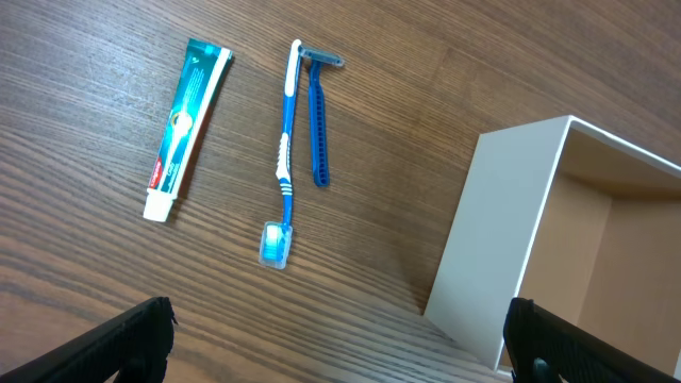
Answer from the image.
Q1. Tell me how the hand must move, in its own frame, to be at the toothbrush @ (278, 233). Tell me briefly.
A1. You'd move 2.0 in left, 3.2 in down and 6.6 in forward.

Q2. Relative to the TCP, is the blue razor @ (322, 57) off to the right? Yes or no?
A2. no

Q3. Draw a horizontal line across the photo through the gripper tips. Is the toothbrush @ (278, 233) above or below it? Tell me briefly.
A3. The toothbrush @ (278, 233) appears above the gripper tips in the photo.

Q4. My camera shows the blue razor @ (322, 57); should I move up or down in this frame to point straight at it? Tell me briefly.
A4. Up, as the camera sees it.

